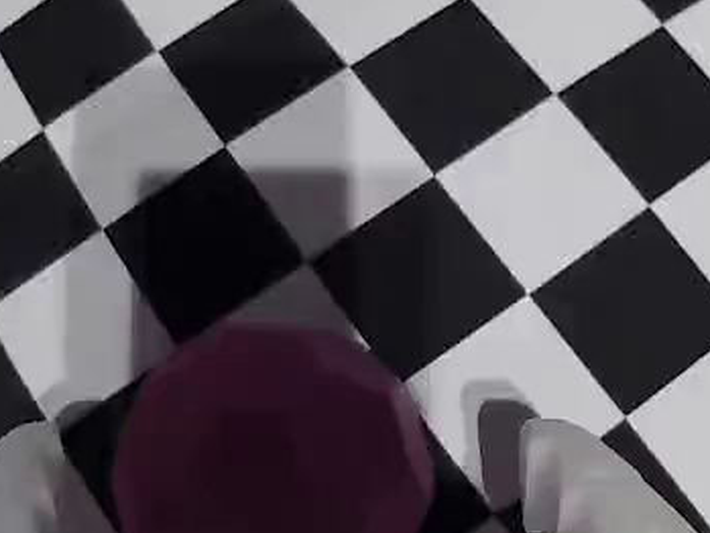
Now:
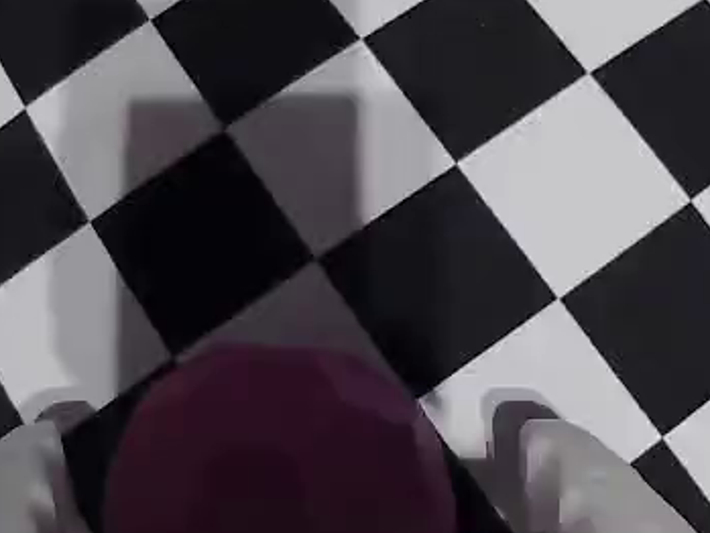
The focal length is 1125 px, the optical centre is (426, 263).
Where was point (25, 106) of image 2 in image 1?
[43, 128]
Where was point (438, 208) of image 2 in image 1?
[418, 216]
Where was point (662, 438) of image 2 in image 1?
[625, 418]
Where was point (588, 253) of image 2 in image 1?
[555, 253]
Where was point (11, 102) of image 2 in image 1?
[29, 124]
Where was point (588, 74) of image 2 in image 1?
[554, 95]
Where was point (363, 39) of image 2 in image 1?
[350, 67]
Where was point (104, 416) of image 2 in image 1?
[110, 405]
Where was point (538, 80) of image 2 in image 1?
[507, 101]
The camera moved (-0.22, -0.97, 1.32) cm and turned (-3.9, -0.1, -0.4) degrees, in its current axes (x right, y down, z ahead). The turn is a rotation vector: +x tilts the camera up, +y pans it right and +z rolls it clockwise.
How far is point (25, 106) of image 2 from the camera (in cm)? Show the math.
Same point in image 1: (43, 128)
Lens distortion: too large to triangulate
Depth ≈ 13.8 cm
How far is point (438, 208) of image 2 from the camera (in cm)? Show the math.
Same point in image 1: (418, 216)
Lens distortion: small
With the camera's turn undone = (418, 216) rotated by (3.9, 0.1, 0.4) degrees = (421, 139)
Shift in y = 139 - 208 = -69 px
Pixels from centre = 139 - 263 = -124 px
Depth = (focal length × move down - pixels from centre × move ahead) / shift = (1125 × (-0.97) - (-124) × 1.32) / (-69) = (-1091.25 - (-163.68)) / (-69) = -927.57 / (-69) = 13.4 cm
